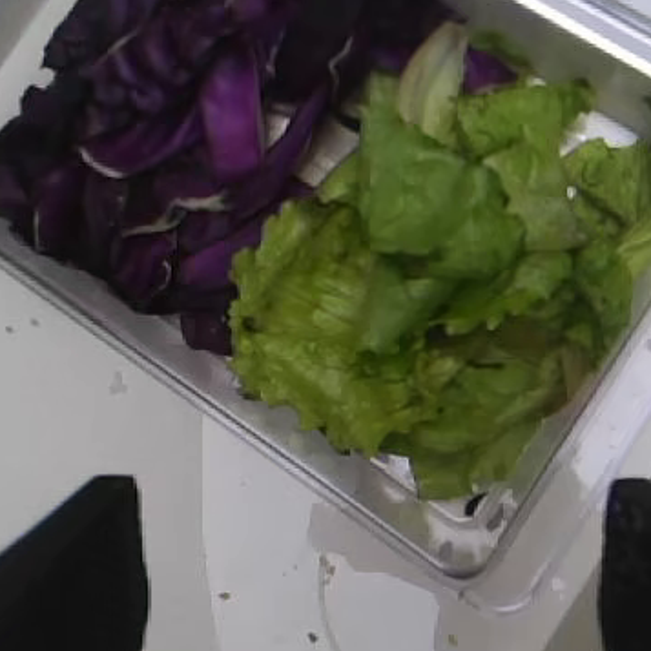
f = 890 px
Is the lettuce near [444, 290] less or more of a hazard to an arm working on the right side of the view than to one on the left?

more

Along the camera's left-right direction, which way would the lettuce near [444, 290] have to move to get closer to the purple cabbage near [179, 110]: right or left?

left

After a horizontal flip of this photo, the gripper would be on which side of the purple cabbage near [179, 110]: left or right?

left

